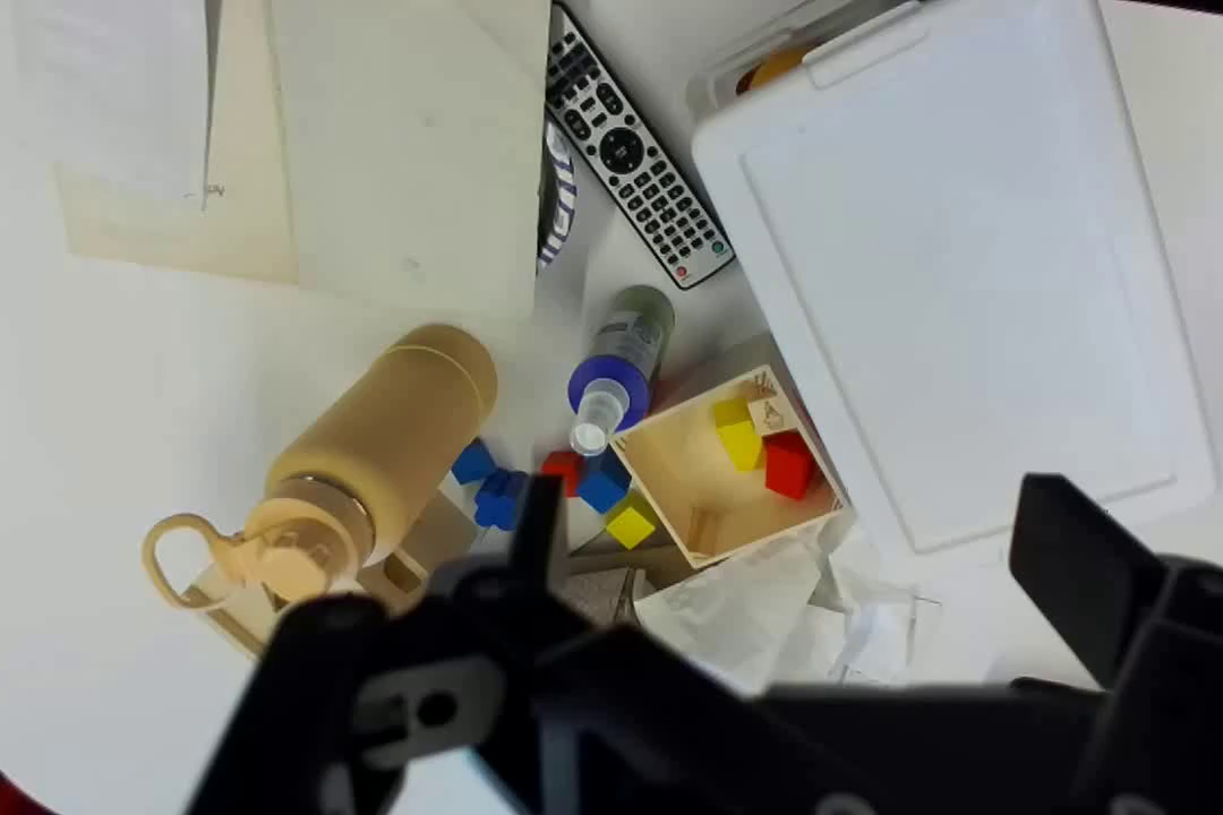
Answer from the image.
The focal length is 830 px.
<question>Tell me if the remote is wider than 7 cm. (yes/no)</question>
<answer>no</answer>
<question>Which of the box at pixel x=718, y=507 and the remote is at the greater distance from the camera?</question>
<answer>box</answer>
<question>How long is it, the remote? Answer in centimeters.</question>
<answer>18.2</answer>
